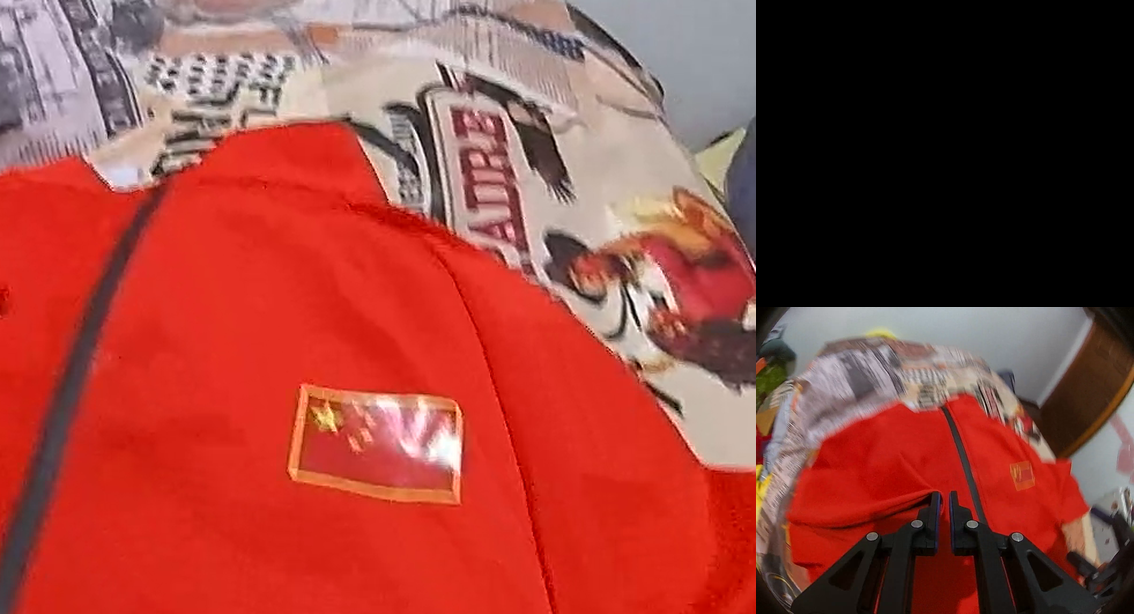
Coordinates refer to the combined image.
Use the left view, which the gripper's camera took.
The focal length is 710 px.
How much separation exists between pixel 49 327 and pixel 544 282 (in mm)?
263

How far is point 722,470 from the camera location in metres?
0.283

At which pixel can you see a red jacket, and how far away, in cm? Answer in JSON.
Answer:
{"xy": [259, 565], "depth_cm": 19.4}

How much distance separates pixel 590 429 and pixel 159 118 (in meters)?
0.345

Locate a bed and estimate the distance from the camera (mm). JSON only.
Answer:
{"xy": [97, 33], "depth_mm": 497}

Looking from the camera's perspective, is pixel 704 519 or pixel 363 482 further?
pixel 704 519

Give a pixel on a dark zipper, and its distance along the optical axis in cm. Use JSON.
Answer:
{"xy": [45, 472], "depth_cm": 20.7}

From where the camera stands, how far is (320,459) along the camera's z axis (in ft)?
0.739

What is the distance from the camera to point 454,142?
0.424 m

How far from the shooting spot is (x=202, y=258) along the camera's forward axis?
0.912 ft

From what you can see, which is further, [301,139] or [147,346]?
[301,139]

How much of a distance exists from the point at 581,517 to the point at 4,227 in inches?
11.59

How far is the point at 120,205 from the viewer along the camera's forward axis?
0.316 meters

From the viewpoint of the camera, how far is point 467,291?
300 millimetres

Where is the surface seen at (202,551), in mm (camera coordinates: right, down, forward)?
(-51, 71, 195)

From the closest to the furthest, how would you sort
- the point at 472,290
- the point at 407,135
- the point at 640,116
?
the point at 472,290
the point at 407,135
the point at 640,116

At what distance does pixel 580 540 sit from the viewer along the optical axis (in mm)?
228

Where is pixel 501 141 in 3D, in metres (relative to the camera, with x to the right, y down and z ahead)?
(0.079, -0.107, 0.439)

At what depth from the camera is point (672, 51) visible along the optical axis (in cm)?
125.5

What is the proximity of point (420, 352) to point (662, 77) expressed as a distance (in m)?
1.271
